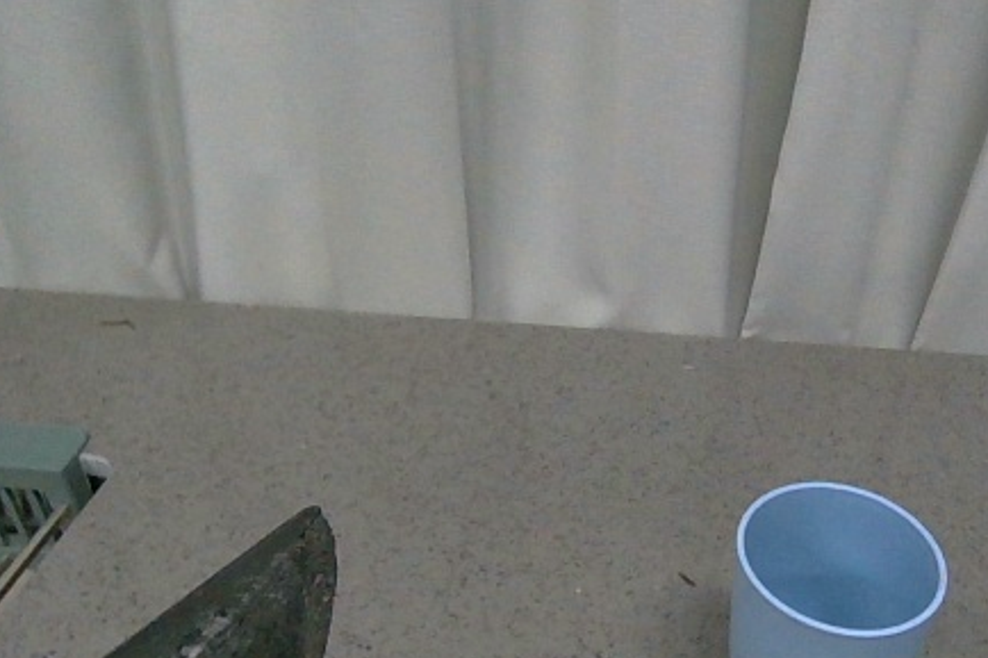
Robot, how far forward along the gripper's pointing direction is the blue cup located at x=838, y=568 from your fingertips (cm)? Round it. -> 22 cm
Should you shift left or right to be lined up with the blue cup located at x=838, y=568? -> right
